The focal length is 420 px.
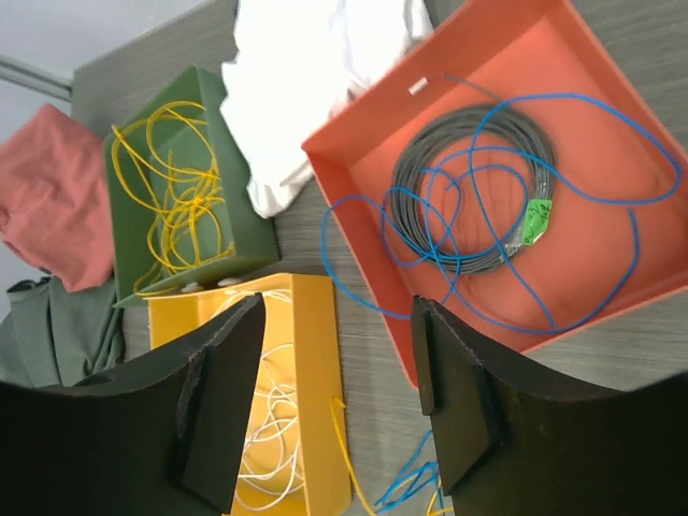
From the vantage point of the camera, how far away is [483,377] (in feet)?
0.26

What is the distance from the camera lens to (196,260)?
0.46m

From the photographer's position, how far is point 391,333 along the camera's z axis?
0.881 feet

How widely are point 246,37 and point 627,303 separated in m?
0.35

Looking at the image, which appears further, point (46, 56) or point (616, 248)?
point (46, 56)

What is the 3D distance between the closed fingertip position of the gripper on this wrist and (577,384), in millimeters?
88

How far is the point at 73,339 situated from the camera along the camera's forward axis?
513 millimetres

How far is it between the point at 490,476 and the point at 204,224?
429 millimetres

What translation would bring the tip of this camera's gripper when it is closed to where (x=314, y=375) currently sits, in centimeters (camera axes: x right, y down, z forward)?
(-2.1, 7.3, 17.3)

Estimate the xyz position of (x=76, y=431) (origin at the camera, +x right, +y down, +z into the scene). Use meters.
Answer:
(-0.033, 0.021, 0.050)

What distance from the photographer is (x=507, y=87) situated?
0.29 metres

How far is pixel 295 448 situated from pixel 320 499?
7.2 cm

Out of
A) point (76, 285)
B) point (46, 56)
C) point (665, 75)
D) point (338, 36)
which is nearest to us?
point (665, 75)

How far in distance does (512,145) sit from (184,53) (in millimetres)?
415

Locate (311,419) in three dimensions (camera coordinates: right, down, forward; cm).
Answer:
(-2.6, 12.1, 31.3)

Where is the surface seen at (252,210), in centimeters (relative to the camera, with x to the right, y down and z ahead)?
(-8.4, -4.3, 38.0)

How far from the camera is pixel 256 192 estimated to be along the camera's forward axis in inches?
14.83

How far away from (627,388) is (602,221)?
0.10 metres

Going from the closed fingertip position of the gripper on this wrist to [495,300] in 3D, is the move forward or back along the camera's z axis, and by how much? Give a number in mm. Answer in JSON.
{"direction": "forward", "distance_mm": 141}

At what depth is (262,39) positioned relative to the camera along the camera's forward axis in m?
0.34

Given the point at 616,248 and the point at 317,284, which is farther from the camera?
the point at 317,284

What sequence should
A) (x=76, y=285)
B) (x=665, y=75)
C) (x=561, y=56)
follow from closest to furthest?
(x=665, y=75)
(x=561, y=56)
(x=76, y=285)

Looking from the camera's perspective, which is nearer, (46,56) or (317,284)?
(317,284)

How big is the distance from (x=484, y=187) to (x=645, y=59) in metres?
0.12

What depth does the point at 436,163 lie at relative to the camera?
319 millimetres

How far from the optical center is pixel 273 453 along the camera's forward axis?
0.39 m

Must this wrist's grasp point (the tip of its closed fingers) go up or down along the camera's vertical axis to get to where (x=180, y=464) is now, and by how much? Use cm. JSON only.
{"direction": "down", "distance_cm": 2.0}
